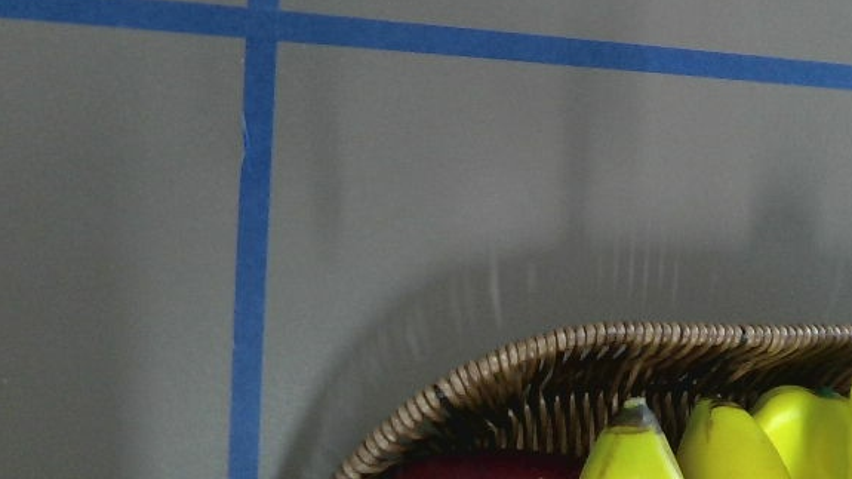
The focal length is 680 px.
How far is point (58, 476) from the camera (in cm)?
22.6
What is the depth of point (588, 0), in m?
0.25
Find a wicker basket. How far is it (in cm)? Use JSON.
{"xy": [538, 395], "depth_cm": 24.6}
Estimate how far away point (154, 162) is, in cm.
22.5
